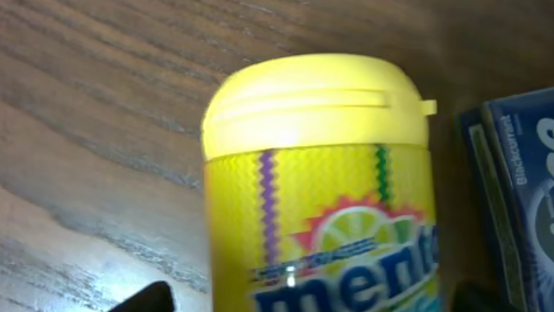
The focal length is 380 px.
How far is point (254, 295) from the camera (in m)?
0.079
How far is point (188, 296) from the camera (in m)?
0.127
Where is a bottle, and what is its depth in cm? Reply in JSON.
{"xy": [328, 300], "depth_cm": 7.6}
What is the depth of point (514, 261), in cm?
11.3
